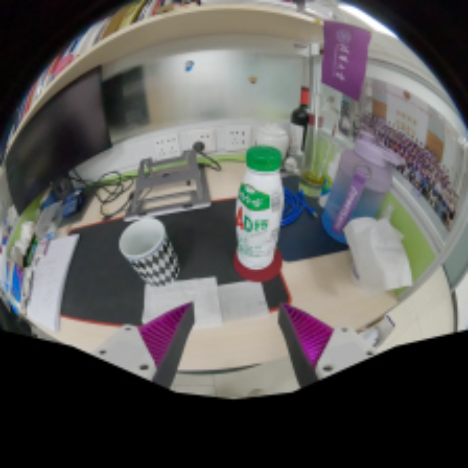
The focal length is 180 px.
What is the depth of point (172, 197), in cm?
46.3
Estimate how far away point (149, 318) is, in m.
0.250
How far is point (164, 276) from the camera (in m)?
0.275
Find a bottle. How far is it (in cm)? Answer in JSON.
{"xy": [260, 201], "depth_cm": 20.8}
